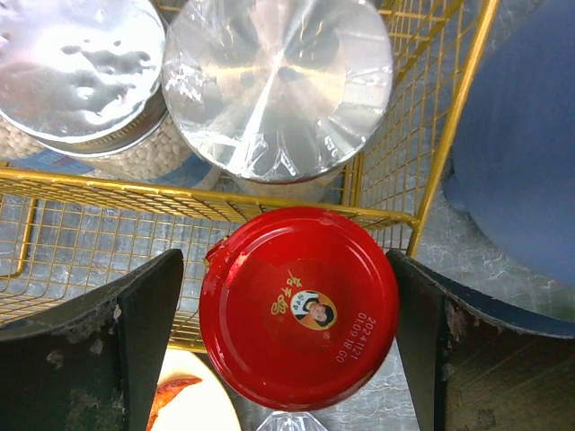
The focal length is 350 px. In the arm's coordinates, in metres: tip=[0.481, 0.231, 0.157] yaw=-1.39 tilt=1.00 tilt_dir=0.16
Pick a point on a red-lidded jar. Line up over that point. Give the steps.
Red-lidded jar: at (300, 303)
Spot straight below the gripper: (280, 259)
Offset right in the image ≈ 0.006 m
Offset up in the image ≈ -0.013 m
Image right, in the arm's axes = (cos(yaw), sin(yaw)) = (cos(-1.39), sin(-1.39)) = (0.180, -0.984)
Image up, in the arm's axes = (-sin(yaw), cos(yaw)) = (0.984, 0.180)
Move = offset right × image right + offset up × image up = 0.006 × (0.180, -0.984) + (-0.013) × (0.984, 0.180) = (-0.012, -0.008) m
Target = tip + move = (0.481, 0.231) + (-0.012, -0.008) = (0.469, 0.223) m
Length of the move = √((-0.012)² + (-0.008)²) = 0.014 m
Lined up before moving (within 0.02 m)? 0.014 < 0.02, so yes
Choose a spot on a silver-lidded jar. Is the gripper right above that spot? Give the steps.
Silver-lidded jar: at (278, 84)
Spot straight below the gripper: (280, 259)
Offset right in the image ≈ -0.002 m
Offset up in the image ≈ 0.050 m
Image right, in the arm's axes = (cos(yaw), sin(yaw)) = (cos(-1.39), sin(-1.39)) = (0.180, -0.984)
Image up, in the arm's axes = (-sin(yaw), cos(yaw)) = (0.984, 0.180)
Move = offset right × image right + offset up × image up = -0.002 × (0.180, -0.984) + 0.050 × (0.984, 0.180) = (0.049, 0.011) m
Target = tip + move = (0.481, 0.231) + (0.049, 0.011) = (0.530, 0.242) m
Length of the move = √(0.049² + 0.011²) = 0.050 m
Lined up (within 0.02 m)? 0.050 ≥ 0.02, so no
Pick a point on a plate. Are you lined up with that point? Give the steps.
Plate: at (202, 408)
Spot straight below the gripper: (280, 259)
Offset right in the image ≈ -0.057 m
Offset up in the image ≈ -0.116 m
Image right, in the arm's axes = (cos(yaw), sin(yaw)) = (cos(-1.39), sin(-1.39)) = (0.180, -0.984)
Image up, in the arm's axes = (-sin(yaw), cos(yaw)) = (0.984, 0.180)
Move = offset right × image right + offset up × image up = -0.057 × (0.180, -0.984) + (-0.116) × (0.984, 0.180) = (-0.124, 0.035) m
Target = tip + move = (0.481, 0.231) + (-0.124, 0.035) = (0.357, 0.266) m
Length of the move = √((-0.124)² + 0.035²) = 0.129 m
Lined up (within 0.02 m)? 0.129 ≥ 0.02, so no
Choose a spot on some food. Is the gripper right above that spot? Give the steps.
Food: at (166, 391)
Spot straight below the gripper: (280, 259)
Offset right in the image ≈ -0.082 m
Offset up in the image ≈ -0.100 m
Image right, in the arm's axes = (cos(yaw), sin(yaw)) = (cos(-1.39), sin(-1.39)) = (0.180, -0.984)
Image up, in the arm's axes = (-sin(yaw), cos(yaw)) = (0.984, 0.180)
Move = offset right × image right + offset up × image up = -0.082 × (0.180, -0.984) + (-0.100) × (0.984, 0.180) = (-0.113, 0.063) m
Target = tip + move = (0.481, 0.231) + (-0.113, 0.063) = (0.368, 0.294) m
Length of the move = √((-0.113)² + 0.063²) = 0.129 m
Lined up (within 0.02 m)? 0.129 ≥ 0.02, so no
